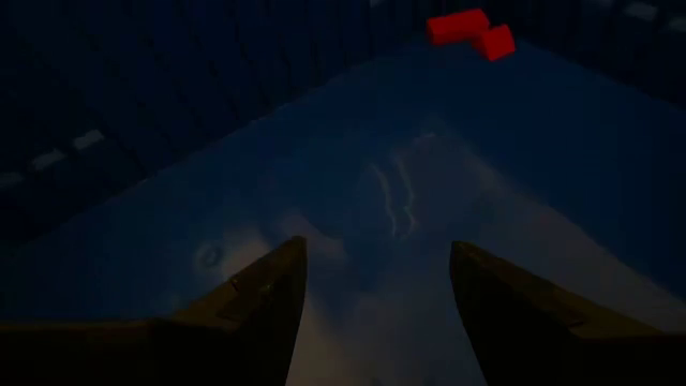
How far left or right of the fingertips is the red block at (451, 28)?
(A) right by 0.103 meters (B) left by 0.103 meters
(A)
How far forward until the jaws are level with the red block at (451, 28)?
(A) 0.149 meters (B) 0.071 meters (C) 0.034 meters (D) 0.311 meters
(D)
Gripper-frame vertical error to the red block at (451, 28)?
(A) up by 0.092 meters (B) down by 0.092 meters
(A)
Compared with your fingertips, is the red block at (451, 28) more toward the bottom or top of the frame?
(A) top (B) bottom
(A)
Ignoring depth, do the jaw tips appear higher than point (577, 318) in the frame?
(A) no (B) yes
(B)
